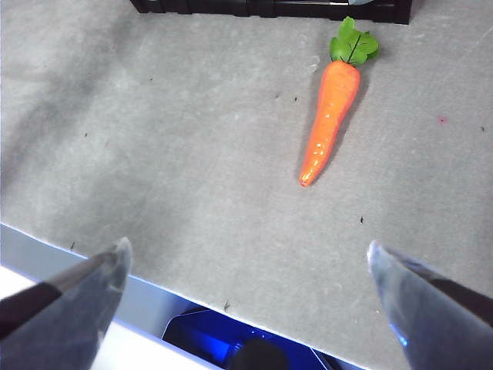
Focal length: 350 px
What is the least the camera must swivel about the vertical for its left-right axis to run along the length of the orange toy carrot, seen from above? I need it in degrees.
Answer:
59 deg
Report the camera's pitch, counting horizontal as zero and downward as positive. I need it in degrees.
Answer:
64 deg
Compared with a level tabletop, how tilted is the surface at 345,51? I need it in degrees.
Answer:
52 deg
